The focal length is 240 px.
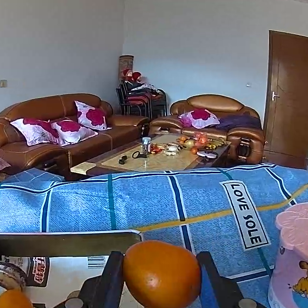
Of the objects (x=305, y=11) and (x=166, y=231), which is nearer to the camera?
(x=166, y=231)

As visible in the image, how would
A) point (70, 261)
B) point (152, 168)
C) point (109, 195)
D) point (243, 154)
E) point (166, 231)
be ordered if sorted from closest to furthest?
point (70, 261) < point (166, 231) < point (109, 195) < point (152, 168) < point (243, 154)

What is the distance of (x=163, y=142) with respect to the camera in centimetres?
207.7

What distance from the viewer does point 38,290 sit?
7.20 inches

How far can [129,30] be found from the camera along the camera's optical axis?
4247 millimetres

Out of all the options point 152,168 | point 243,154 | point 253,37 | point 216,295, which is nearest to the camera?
point 216,295

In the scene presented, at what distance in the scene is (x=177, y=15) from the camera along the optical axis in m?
3.908

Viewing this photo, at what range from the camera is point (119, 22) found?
4.145m

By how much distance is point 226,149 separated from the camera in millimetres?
2045

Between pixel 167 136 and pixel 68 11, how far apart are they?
97.71 inches

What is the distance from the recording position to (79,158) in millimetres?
2184

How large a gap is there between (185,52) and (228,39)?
789 mm

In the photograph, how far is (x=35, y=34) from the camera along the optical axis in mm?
2555

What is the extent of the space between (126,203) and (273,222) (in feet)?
0.594

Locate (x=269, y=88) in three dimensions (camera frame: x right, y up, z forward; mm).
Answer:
(1937, 1178, 3705)

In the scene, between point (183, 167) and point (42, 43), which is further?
point (42, 43)

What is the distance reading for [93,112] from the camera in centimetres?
305.4

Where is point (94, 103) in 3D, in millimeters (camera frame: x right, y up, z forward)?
(-845, 752, 3376)

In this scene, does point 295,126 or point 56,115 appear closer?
point 56,115

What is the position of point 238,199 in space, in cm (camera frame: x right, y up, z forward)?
(10.4, -5.4, 28.3)

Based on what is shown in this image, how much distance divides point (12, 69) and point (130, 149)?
5.971 ft

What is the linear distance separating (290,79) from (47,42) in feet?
12.370

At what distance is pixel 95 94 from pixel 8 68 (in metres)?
1.650
